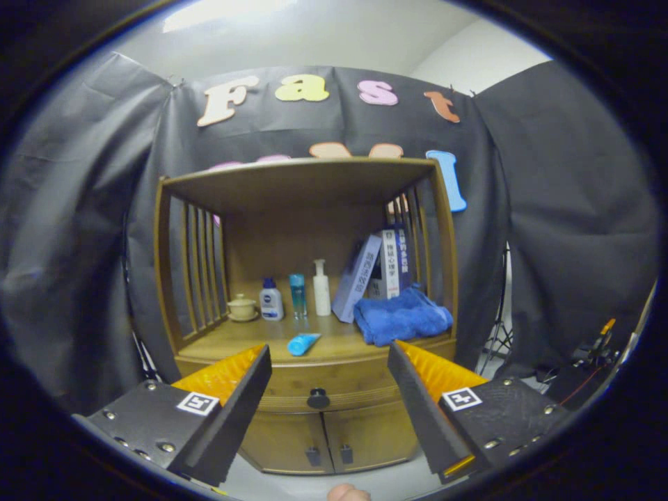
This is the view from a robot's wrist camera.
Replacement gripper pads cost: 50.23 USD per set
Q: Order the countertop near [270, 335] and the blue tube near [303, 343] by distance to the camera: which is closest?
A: blue tube
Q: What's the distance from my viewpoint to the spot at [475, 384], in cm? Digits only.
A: 7.4
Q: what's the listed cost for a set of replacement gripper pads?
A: A set of replacement gripper pads costs 50.23 USD.
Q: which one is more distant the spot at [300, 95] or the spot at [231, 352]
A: spot at [300, 95]
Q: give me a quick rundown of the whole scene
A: A wooden cabinet with an open shelf stands against black draped sheeting with colourful letters on it. The shelf holds a small lidded pot, some bottles, a blue tube, a few books and a blue towel. Two black gripper jaws with orange parts reach in from the bottom of the view.
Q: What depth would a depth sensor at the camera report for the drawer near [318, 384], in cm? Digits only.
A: 31.9
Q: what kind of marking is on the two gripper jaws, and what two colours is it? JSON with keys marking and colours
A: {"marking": "square fiducial-style tag", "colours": ["black", "white"]}
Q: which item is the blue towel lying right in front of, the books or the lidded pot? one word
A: Books
